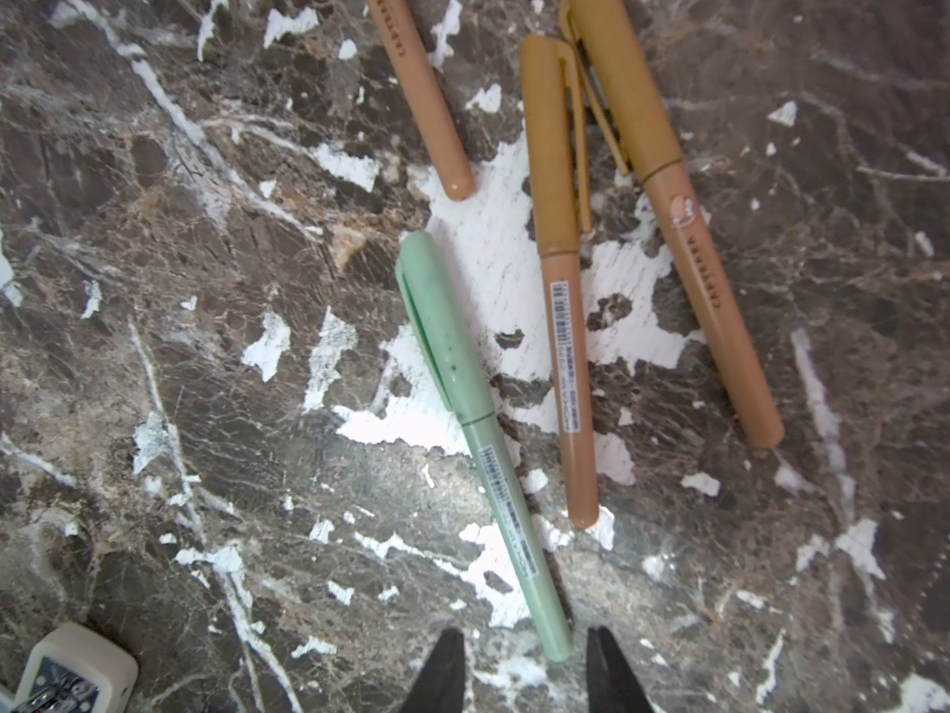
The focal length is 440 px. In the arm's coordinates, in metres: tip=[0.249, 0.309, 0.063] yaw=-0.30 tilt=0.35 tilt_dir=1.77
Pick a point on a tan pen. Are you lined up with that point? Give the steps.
Tan pen: pixel (550, 65)
Going straight down, the gripper lands at: (552, 496)
Offset right in the picture ~ -0.003 m
Offset up in the picture ~ 0.124 m
Picture right, in the arm's axes = (cos(yaw), sin(yaw)) = (cos(-0.30), sin(-0.30)) = (0.955, -0.296)
Picture up, in the arm's axes = (-sin(yaw), cos(yaw)) = (0.296, 0.955)
Move = offset right * picture right + offset up * picture up = -0.003 * (0.955, -0.296) + 0.124 * (0.296, 0.955) = (0.034, 0.119) m
Goal = tip + move = (0.249, 0.309) + (0.034, 0.119) = (0.283, 0.428) m
Distance to move = sqrt(0.034**2 + 0.119**2) = 0.124 m
Lined up (within 0.02 m)? 0.124 >= 0.02, so no
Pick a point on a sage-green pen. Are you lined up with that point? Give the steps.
Sage-green pen: pixel (432, 308)
Going straight down, the gripper lands at: (552, 496)
Offset right in the picture ~ -0.037 m
Offset up in the picture ~ 0.060 m
Picture right, in the arm's axes = (cos(yaw), sin(yaw)) = (cos(-0.30), sin(-0.30)) = (0.955, -0.296)
Picture up, in the arm's axes = (-sin(yaw), cos(yaw)) = (0.296, 0.955)
Move = offset right * picture right + offset up * picture up = -0.037 * (0.955, -0.296) + 0.060 * (0.296, 0.955) = (-0.018, 0.068) m
Goal = tip + move = (0.249, 0.309) + (-0.018, 0.068) = (0.231, 0.377) m
Distance to move = sqrt((-0.018)**2 + 0.068**2) = 0.070 m
Lined up (within 0.02 m)? 0.070 >= 0.02, so no
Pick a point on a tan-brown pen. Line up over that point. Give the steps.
Tan-brown pen: pixel (598, 30)
Going straight down, the gripper lands at: (552, 496)
Offset right in the picture ~ 0.011 m
Offset up in the picture ~ 0.131 m
Picture right, in the arm's axes = (cos(yaw), sin(yaw)) = (cos(-0.30), sin(-0.30)) = (0.955, -0.296)
Picture up, in the arm's axes = (-sin(yaw), cos(yaw)) = (0.296, 0.955)
Move = offset right * picture right + offset up * picture up = 0.011 * (0.955, -0.296) + 0.131 * (0.296, 0.955) = (0.049, 0.122) m
Goal = tip + move = (0.249, 0.309) + (0.049, 0.122) = (0.298, 0.431) m
Distance to move = sqrt(0.049**2 + 0.122**2) = 0.131 m
Already lined up (within 0.02 m)? 0.131 >= 0.02, so no
